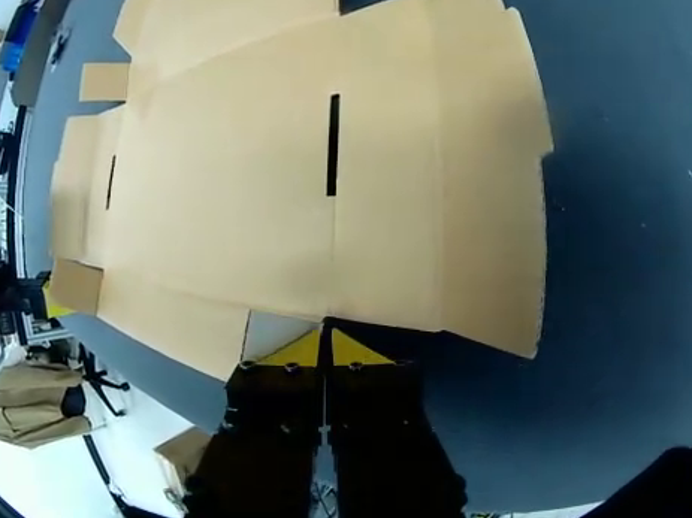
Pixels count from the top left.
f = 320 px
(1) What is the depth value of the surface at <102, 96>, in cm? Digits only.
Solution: 17.6
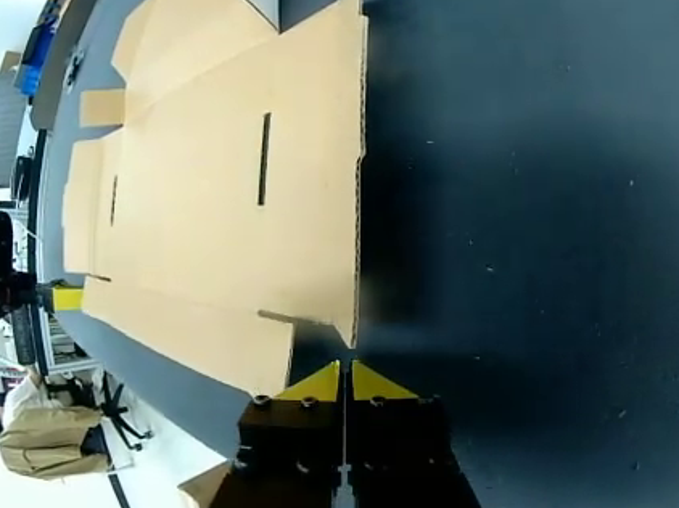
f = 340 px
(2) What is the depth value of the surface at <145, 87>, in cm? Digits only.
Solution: 22.7
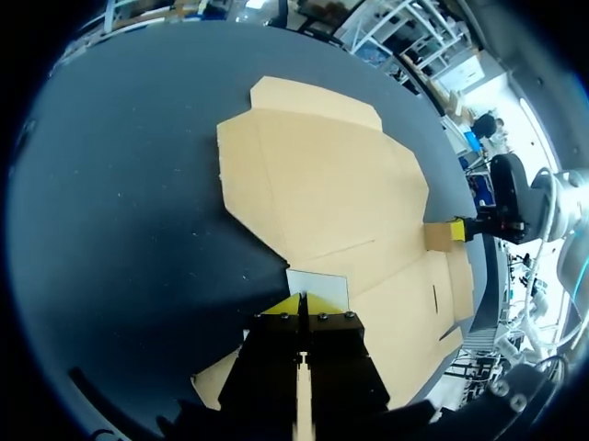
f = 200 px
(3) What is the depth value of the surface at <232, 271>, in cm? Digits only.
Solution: 11.1
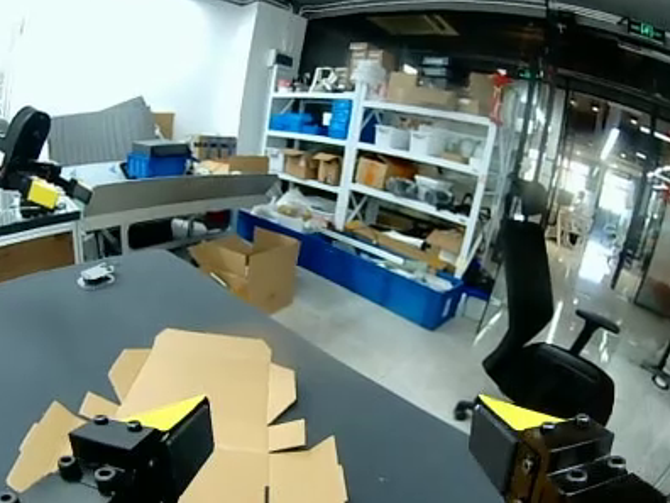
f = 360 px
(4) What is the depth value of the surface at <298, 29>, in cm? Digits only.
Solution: 357.9
